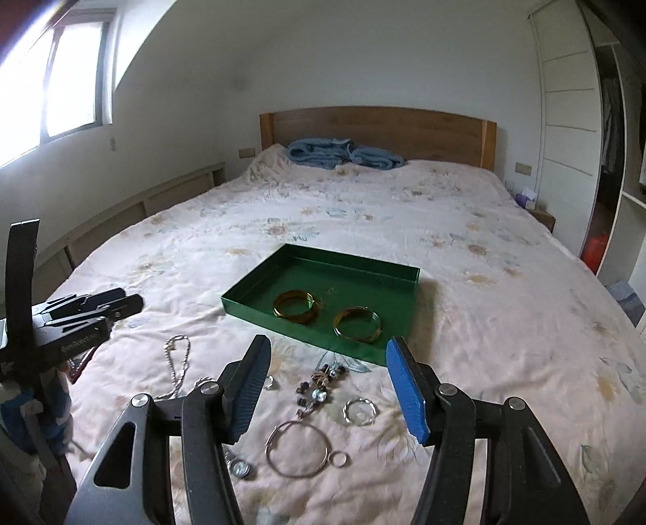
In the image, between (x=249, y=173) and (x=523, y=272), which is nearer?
(x=523, y=272)

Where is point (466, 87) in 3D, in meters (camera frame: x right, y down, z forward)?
(1.028, -1.407, 1.245)

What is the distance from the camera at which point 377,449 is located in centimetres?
21.6

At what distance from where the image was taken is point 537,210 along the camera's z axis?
1312 mm

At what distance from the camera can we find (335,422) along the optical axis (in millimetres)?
249

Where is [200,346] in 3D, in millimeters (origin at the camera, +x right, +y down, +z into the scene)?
(-201, 111, 343)

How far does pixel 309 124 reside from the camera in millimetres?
1667

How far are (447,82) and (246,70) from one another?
164.8 cm

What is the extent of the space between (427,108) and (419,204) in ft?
3.742

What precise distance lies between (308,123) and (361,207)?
124.5cm

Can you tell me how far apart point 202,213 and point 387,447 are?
1026 mm

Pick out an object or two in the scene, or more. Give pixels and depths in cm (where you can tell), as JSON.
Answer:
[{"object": "green tray", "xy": [258, 282], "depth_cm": 48.2}, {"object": "large silver hoop", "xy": [297, 449]}, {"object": "bed", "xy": [464, 250], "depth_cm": 57.9}]

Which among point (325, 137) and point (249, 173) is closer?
point (249, 173)

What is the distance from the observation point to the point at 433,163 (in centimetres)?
140.8

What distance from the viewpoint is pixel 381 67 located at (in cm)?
134.6

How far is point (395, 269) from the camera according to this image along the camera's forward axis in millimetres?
480

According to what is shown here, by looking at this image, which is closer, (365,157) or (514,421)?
(514,421)

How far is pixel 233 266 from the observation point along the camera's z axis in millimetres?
542
